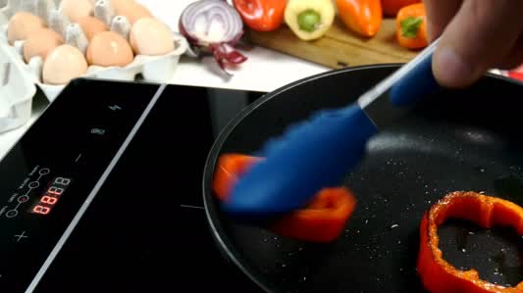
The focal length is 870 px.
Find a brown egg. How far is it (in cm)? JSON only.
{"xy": [109, 50], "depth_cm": 78.6}
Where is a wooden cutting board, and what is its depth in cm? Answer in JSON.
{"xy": [337, 45], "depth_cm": 84.7}
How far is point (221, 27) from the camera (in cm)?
85.5
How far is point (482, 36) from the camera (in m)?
0.490
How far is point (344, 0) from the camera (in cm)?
84.4
